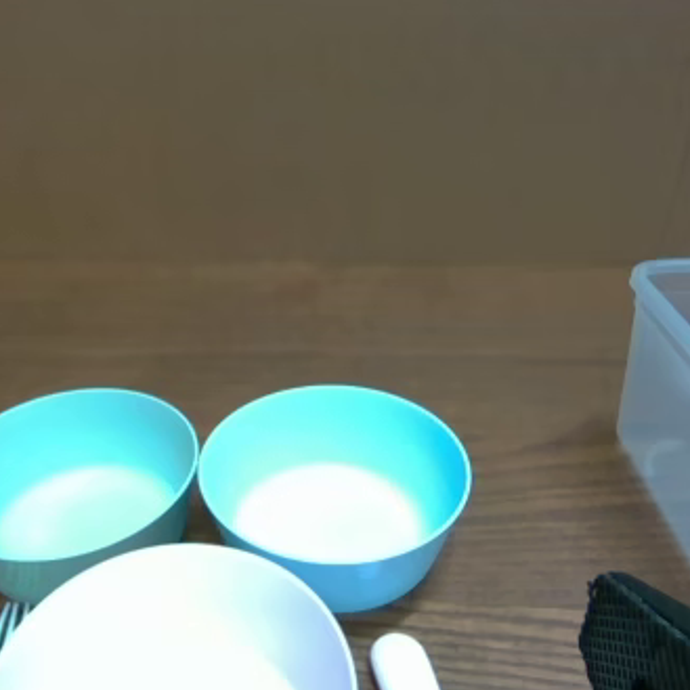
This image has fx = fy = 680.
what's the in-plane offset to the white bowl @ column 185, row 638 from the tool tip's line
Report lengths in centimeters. 2.7 cm to the left; 14.3 cm down
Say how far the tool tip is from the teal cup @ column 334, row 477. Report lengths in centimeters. 27.1 cm
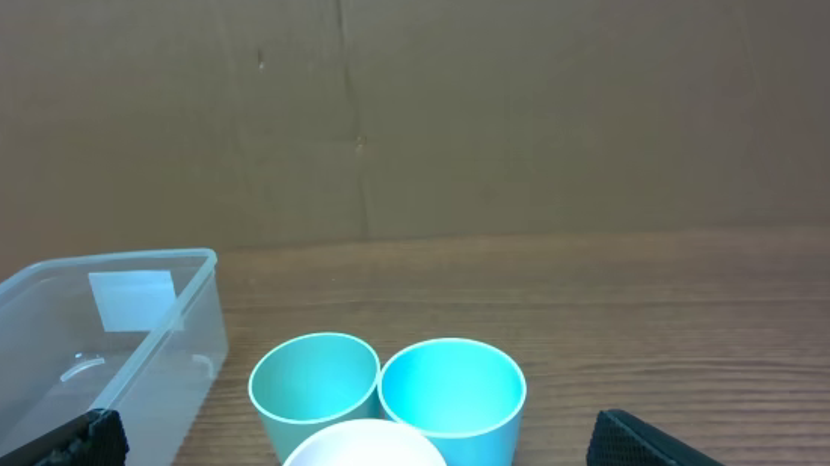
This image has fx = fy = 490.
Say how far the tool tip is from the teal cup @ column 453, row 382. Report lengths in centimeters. 21.3 cm
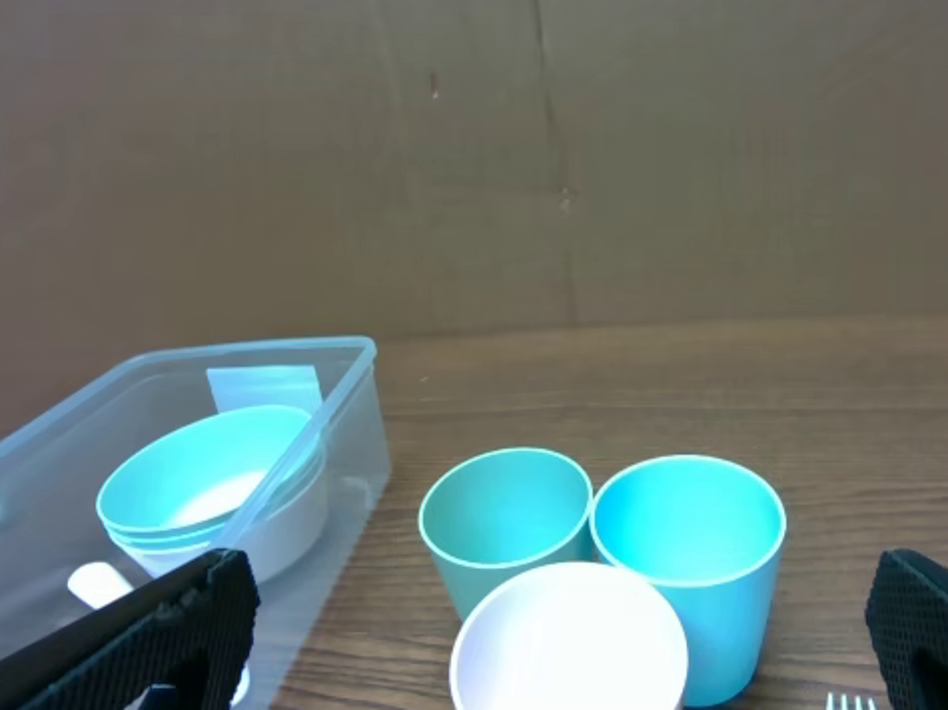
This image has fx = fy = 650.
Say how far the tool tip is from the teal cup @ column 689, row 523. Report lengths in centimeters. 21.5 cm
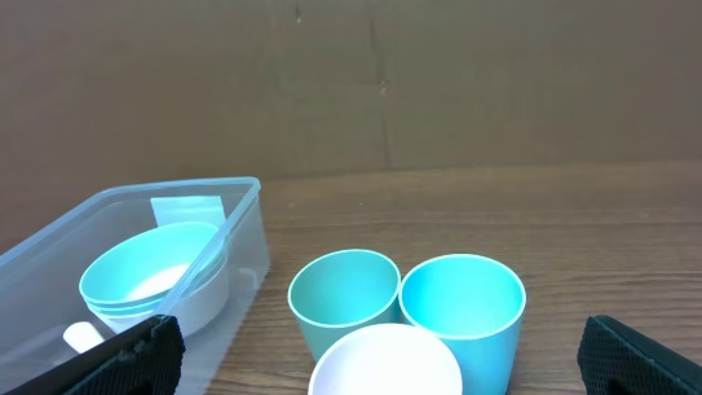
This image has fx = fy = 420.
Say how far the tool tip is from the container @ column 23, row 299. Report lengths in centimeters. 39.1 cm
